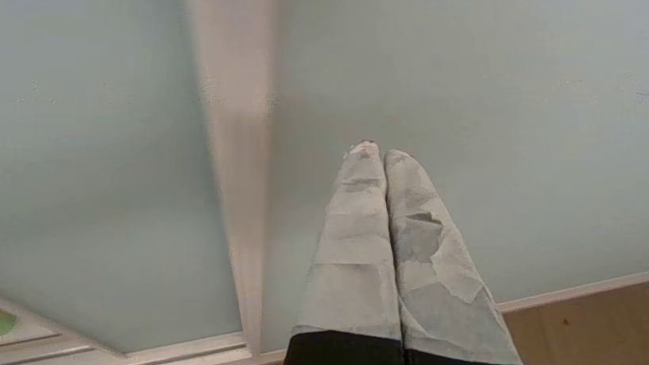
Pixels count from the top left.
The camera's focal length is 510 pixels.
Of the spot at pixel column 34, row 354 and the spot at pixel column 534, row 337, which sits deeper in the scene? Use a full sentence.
Checking the spot at pixel column 34, row 354 against the spot at pixel column 534, row 337, the farther from the camera turns out to be the spot at pixel column 534, row 337.
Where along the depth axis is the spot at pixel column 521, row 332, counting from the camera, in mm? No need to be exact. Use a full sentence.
The spot at pixel column 521, row 332 lies at roughly 1017 millimetres from the camera.
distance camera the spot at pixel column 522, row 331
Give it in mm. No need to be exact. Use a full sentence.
By my estimate, the spot at pixel column 522, row 331 is 1017 millimetres from the camera.
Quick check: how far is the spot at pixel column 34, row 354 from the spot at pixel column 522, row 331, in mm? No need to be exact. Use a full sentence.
The spot at pixel column 34, row 354 and the spot at pixel column 522, row 331 sit about 871 millimetres from each other.
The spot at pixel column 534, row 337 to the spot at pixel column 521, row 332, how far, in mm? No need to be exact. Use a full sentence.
The distance from the spot at pixel column 534, row 337 to the spot at pixel column 521, row 332 is 25 millimetres.
